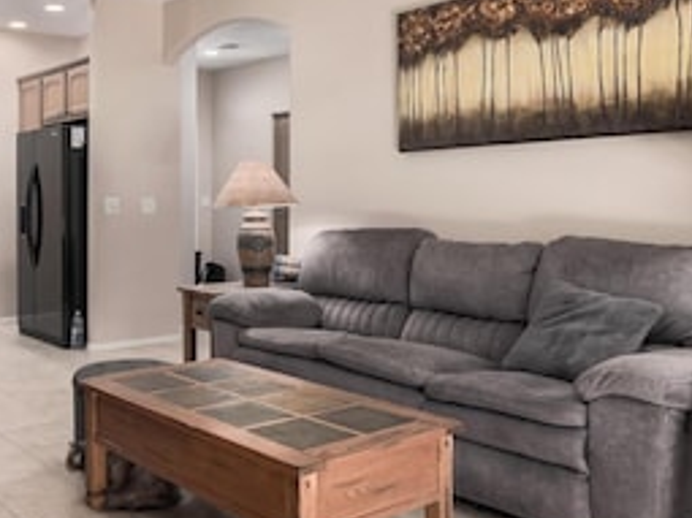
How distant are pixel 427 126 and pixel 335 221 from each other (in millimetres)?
885

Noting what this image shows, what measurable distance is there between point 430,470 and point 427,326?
4.47ft

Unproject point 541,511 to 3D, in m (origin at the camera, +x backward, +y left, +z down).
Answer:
(-3.01, -0.61, 0.82)

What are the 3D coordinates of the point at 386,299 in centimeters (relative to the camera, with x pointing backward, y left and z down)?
(-419, -17, 19)

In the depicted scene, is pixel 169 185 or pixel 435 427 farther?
pixel 169 185

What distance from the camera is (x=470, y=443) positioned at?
317cm

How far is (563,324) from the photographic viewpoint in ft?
10.8

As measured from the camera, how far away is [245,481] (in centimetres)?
237

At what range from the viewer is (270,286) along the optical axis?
4.88 m

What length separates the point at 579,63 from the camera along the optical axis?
3.86m

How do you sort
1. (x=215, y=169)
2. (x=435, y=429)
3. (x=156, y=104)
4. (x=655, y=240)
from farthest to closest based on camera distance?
(x=215, y=169), (x=156, y=104), (x=655, y=240), (x=435, y=429)

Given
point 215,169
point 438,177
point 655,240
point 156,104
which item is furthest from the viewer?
point 215,169

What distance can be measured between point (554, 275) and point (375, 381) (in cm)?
84

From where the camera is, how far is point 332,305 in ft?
14.3

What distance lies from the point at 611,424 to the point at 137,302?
4.05 m

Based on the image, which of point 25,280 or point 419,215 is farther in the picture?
point 25,280

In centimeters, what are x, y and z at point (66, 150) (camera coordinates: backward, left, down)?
(-570, 206, -79)

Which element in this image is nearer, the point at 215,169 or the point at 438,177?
the point at 438,177

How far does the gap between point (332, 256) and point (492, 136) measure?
3.28 feet

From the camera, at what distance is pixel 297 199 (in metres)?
5.10

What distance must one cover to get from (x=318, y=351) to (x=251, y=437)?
4.27 feet

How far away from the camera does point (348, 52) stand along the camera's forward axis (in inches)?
190

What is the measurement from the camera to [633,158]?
12.4 feet
